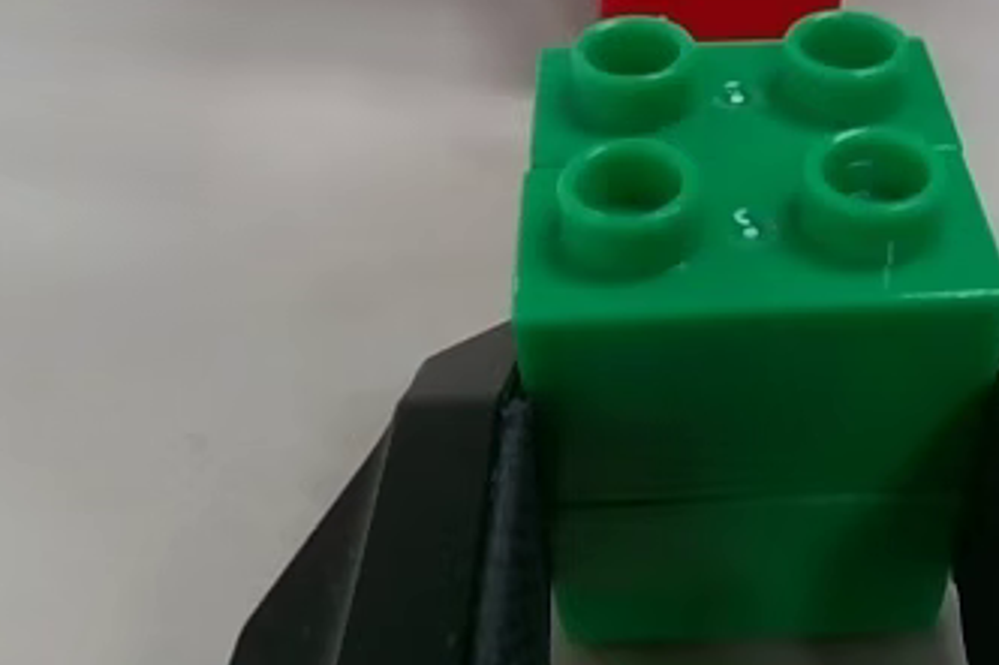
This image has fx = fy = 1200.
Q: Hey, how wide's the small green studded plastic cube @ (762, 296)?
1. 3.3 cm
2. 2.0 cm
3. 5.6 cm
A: 1
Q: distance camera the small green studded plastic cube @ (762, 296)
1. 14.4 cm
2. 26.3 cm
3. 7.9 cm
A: 3
